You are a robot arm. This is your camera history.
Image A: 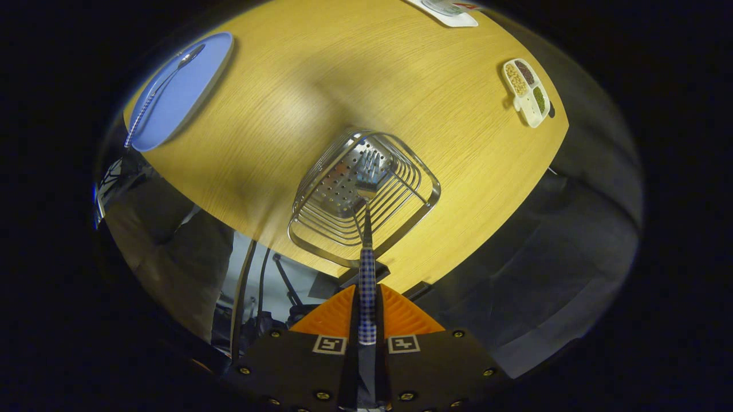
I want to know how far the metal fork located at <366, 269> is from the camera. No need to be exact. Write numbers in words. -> Thirteen centimetres
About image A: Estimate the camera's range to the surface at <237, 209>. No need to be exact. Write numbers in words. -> Nineteen centimetres
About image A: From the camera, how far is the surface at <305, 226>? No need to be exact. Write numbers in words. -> Twenty-three centimetres
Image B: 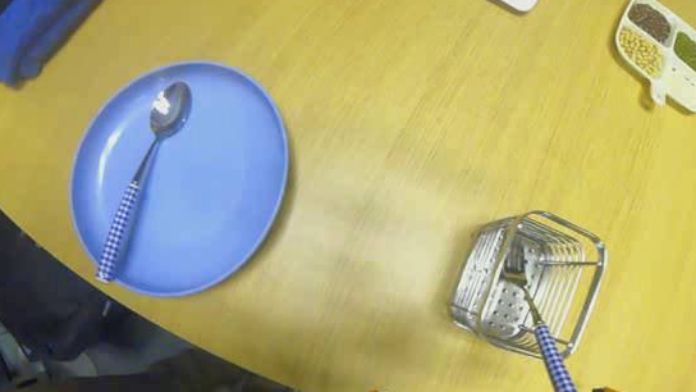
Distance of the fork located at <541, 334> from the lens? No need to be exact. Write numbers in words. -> Twenty-two centimetres
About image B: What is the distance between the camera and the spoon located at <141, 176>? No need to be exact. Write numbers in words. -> Thirty-three centimetres
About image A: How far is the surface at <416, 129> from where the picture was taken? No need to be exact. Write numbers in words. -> Nineteen centimetres
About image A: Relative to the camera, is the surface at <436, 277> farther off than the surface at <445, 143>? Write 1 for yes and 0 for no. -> 1
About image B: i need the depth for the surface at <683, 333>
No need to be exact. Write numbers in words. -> Thirty centimetres
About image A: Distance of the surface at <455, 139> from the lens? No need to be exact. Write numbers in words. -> Twenty-one centimetres
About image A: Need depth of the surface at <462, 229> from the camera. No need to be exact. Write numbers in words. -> Thirty centimetres
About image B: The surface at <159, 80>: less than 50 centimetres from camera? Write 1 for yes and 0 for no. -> 1
